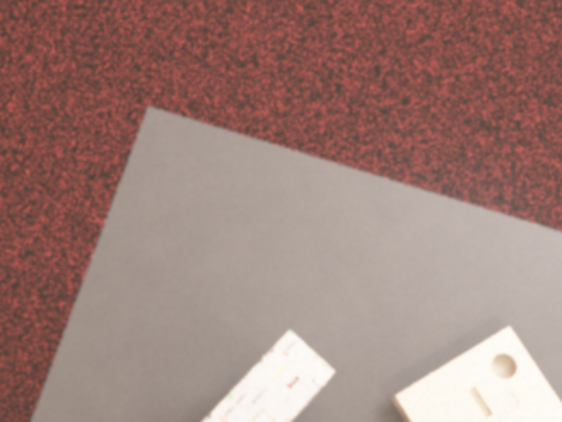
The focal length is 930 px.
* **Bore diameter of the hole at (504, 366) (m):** 0.035
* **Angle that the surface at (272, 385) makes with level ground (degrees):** 0
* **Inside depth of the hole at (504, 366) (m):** 0.019
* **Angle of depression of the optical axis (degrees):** 72
